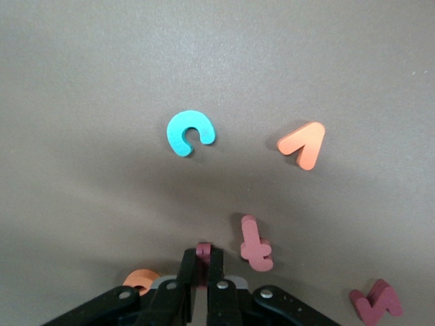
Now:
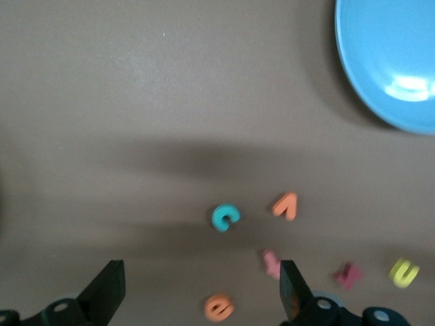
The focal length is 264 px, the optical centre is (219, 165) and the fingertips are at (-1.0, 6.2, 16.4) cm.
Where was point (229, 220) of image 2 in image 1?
[196, 139]
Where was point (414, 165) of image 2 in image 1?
out of view
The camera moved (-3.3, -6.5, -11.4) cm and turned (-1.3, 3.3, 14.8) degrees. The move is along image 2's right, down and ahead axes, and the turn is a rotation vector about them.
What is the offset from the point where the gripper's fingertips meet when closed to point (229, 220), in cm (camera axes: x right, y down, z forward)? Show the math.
Match in image 1: (196, 139)
Lens distortion: small
Without the rotation = (196, 139) rotated by (1.3, -3.3, -14.8) degrees = (174, 142)
Parallax in y = 142 - 220 = -78 px
Pixels from centre = 142 - 165 = -23 px
Depth = (focal length * move down - pixels from centre * move ahead) / parallax = (264 * (-6.5) - (-23) * (-11.4)) / (-78) = (-1716 - 262.2) / (-78) = -1978.2 / (-78) = 25.4 cm
Right of the camera = (x - centre x) * depth / focal length = (229 - 219) * 25.4 / 264 = 1.0 cm
Down from the camera = (y - centre y) * depth / focal length = (220 - 165) * 25.4 / 264 = 5.3 cm
Offset = (right, down, depth) - fingertips = (1.0, 5.3, 25.4) - (-1.0, 6.2, 16.4) = (2.0, -0.9, 9.0) cm
Between the fingers? no
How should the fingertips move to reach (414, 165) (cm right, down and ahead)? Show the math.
Match in image 1: out of view, so can't triangulate
Depth ≈ 26.9 cm
Right of the camera ≈ 20.1 cm
Down from the camera ≈ -0.1 cm
Offset = (right, down, depth) - fingertips = (20.1, -0.1, 26.9) - (-1.0, 6.2, 16.4) = (21.1, -6.3, 10.5) cm
Between the fingers? no
